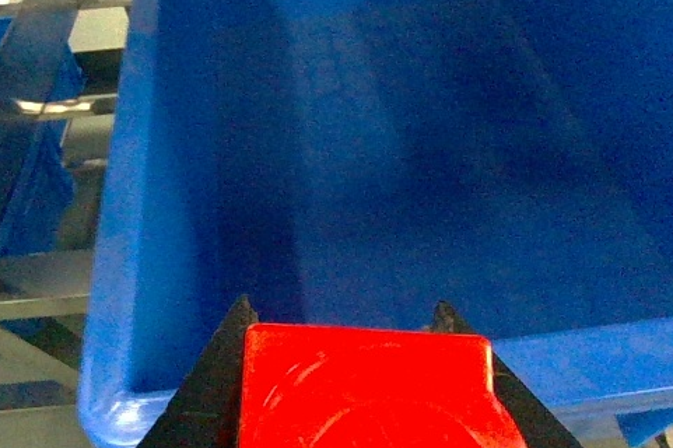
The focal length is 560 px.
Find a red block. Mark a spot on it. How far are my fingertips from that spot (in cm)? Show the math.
Where the fingertips would meet: at (341, 315), depth ≈ 10.1 cm
Red block: at (371, 422), depth ≈ 6.4 cm
Ahead = object depth − fingertip depth = 6.4 − 10.1 = -3.7 cm
Right of the fingertips ≈ 0.0 cm
Down from the fingertips ≈ 0.4 cm
Total distance = √(ahead² + right² + down²) = √((-3.7)² + 0.0² + 0.4²) = 3.7 cm
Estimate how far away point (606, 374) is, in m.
0.173
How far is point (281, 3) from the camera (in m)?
0.588
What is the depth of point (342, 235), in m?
0.420
